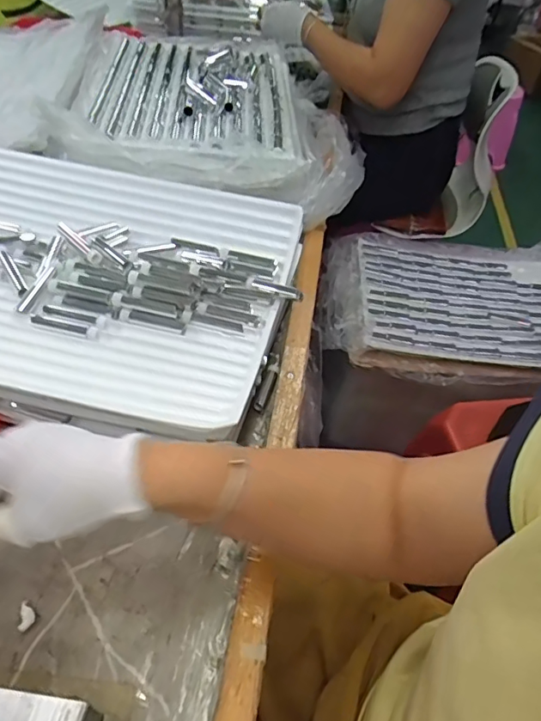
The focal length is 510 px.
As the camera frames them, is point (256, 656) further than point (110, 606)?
No

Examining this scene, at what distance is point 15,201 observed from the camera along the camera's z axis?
0.60 meters

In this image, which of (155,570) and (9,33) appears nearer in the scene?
(155,570)

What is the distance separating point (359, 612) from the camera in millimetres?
492

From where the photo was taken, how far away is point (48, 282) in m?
0.50

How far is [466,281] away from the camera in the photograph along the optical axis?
1073mm

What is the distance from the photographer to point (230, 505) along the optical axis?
1.093 feet

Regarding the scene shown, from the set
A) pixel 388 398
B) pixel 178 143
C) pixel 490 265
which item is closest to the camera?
pixel 178 143

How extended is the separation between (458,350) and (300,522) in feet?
2.25

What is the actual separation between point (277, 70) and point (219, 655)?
3.160 ft

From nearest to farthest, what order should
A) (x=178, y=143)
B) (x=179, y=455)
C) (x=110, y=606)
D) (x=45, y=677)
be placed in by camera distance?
(x=179, y=455)
(x=45, y=677)
(x=110, y=606)
(x=178, y=143)

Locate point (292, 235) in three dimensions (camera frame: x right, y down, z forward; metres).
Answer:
(0.025, -0.145, 0.586)

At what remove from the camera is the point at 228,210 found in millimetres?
599

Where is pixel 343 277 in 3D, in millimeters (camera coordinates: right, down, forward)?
(146, -167, 1016)

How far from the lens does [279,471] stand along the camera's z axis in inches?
13.57

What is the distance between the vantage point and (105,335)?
476mm

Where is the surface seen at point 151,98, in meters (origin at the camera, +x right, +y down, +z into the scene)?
(-0.187, -0.412, 0.806)

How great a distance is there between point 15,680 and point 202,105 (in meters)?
0.75

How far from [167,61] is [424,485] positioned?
0.92 m

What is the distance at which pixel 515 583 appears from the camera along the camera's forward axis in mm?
225

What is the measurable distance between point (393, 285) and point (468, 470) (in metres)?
0.74

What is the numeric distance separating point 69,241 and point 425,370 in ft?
2.11

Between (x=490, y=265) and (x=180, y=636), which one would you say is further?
(x=490, y=265)
